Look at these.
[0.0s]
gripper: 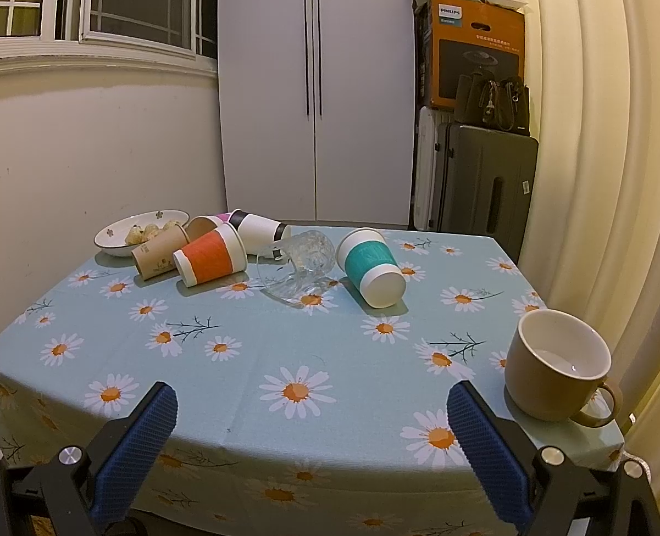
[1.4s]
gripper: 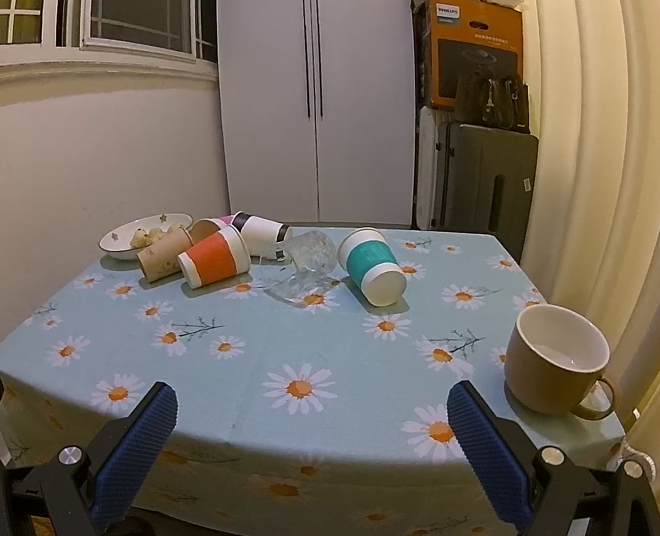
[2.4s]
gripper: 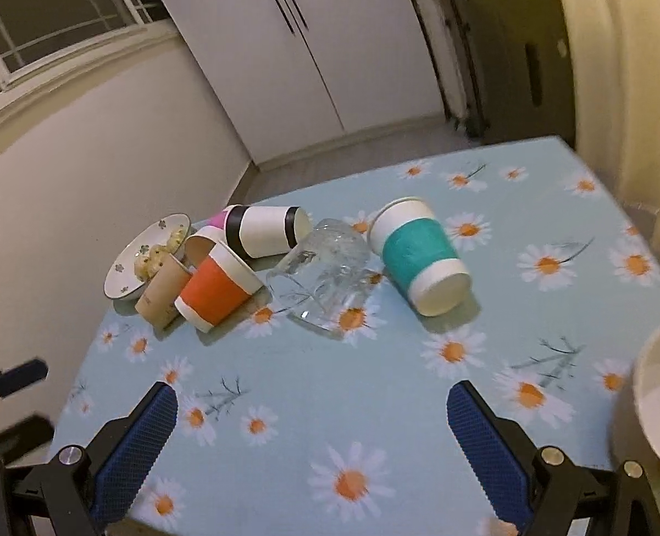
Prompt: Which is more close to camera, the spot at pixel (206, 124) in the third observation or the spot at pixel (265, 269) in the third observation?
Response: spot at pixel (265, 269) in the third observation

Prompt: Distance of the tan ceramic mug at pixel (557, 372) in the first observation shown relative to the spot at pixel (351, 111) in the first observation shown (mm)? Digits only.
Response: 1607

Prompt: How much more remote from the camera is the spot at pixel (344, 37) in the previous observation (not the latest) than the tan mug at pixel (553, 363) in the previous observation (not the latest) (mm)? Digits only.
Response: 1184

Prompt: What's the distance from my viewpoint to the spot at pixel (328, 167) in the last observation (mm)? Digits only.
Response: 1516

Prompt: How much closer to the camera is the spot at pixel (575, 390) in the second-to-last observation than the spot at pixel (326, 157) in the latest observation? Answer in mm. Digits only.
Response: 1390

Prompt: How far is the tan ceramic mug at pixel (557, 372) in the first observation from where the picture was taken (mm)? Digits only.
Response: 205

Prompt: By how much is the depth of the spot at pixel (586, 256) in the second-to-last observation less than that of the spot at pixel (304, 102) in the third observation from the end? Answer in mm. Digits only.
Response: 672

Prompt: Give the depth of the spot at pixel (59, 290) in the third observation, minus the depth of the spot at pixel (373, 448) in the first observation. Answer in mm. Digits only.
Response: 402

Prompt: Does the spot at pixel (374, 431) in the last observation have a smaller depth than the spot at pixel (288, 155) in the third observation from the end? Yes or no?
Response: yes

